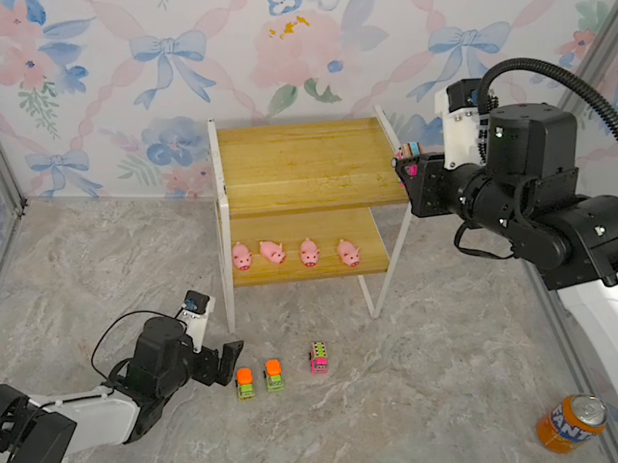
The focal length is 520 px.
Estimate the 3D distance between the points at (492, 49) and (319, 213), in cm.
51.9
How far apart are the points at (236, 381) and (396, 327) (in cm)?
33.6
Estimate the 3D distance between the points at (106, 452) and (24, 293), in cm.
39.0
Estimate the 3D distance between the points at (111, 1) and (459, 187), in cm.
69.2
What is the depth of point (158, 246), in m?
1.145
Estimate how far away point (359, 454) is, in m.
0.863
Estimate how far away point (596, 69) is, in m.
0.958
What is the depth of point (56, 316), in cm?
103.4
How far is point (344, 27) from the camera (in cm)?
94.4
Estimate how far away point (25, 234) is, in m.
1.179
